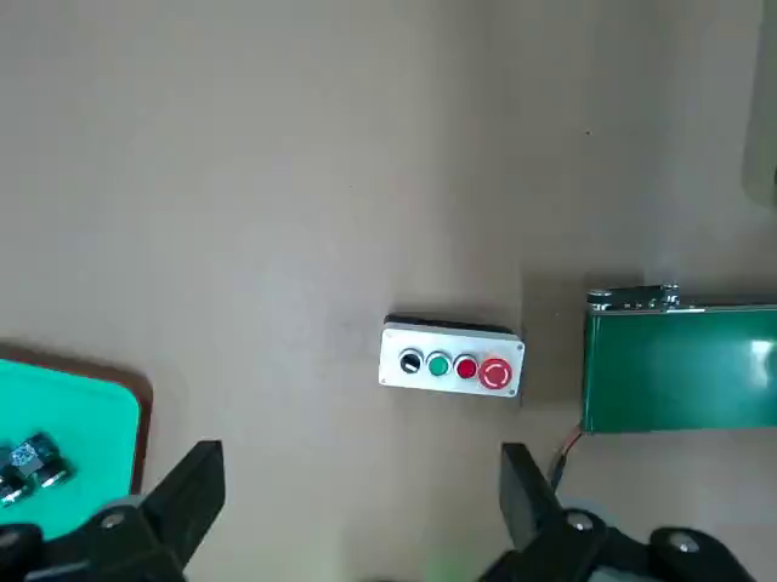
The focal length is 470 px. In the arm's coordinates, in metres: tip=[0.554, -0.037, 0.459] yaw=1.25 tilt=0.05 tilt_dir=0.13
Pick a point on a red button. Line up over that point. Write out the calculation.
Red button: at (494, 375)
Spot straight below the gripper: (381, 275)
Offset right in the picture ≈ 0.132 m
Offset up in the picture ≈ -0.108 m
Picture right, in the arm's axes = (cos(yaw), sin(yaw)) = (cos(1.25), sin(1.25)) = (0.315, 0.949)
Picture up, in the arm's axes = (-sin(yaw), cos(yaw)) = (-0.949, 0.315)
Move = offset right × picture right + offset up × picture up = 0.132 × (0.315, 0.949) + (-0.108) × (-0.949, 0.315) = (0.144, 0.091) m
Goal = tip + move = (0.554, -0.037) + (0.144, 0.091) = (0.698, 0.054) m
Length of the move = √(0.144² + 0.091²) = 0.170 m
Lined up to begin with (within 0.02 m)? 0.170 ≥ 0.02, so no
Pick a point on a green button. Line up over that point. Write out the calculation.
Green button: at (438, 364)
Spot straight below the gripper: (381, 275)
Offset right in the picture ≈ 0.067 m
Offset up in the picture ≈ -0.097 m
Picture right, in the arm's axes = (cos(yaw), sin(yaw)) = (cos(1.25), sin(1.25)) = (0.315, 0.949)
Picture up, in the arm's axes = (-sin(yaw), cos(yaw)) = (-0.949, 0.315)
Move = offset right × picture right + offset up × picture up = 0.067 × (0.315, 0.949) + (-0.097) × (-0.949, 0.315) = (0.113, 0.033) m
Goal = tip + move = (0.554, -0.037) + (0.113, 0.033) = (0.667, -0.004) m
Length of the move = √(0.113² + 0.033²) = 0.118 m
Lined up to begin with (within 0.02 m)? 0.118 ≥ 0.02, so no
